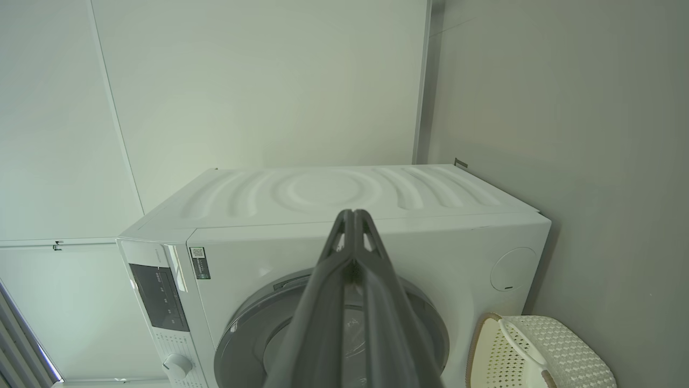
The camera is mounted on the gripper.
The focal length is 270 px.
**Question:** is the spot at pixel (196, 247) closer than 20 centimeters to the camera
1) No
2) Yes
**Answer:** 1

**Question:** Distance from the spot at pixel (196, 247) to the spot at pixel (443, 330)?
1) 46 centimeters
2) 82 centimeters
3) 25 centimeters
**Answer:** 1

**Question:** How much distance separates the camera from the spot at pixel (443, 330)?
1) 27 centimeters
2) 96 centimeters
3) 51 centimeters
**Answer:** 3

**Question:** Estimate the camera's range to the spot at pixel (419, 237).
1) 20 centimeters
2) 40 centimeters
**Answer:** 2

